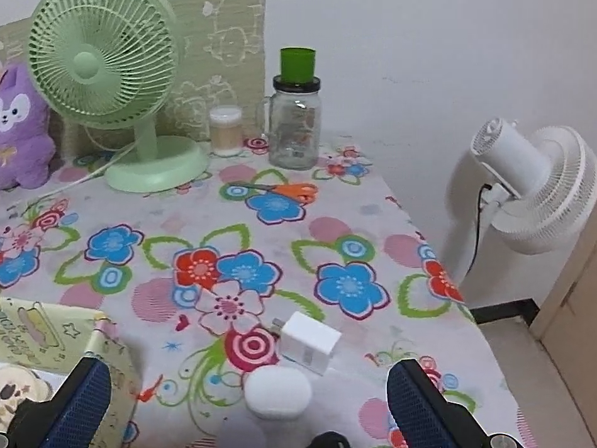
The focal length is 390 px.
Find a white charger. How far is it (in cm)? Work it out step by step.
Pixel: (309, 343)
Opposite edges: (280, 329), (331, 354)
Span in the image = sqrt((331 - 280)^2 + (354 - 329)^2) = 57 px
Real span: about 4.7 cm
Depth = focal length * real span / span in the image = 390 * 4.7 / 57 = 32.2 cm
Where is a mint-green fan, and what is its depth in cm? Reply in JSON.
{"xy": [102, 63], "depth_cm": 38.9}
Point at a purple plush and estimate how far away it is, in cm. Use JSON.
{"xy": [19, 136], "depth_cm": 54.0}
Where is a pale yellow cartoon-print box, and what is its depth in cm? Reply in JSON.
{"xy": [12, 325], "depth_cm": 27.0}
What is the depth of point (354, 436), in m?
0.28
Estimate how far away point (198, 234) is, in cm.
47.4
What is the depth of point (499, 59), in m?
0.61
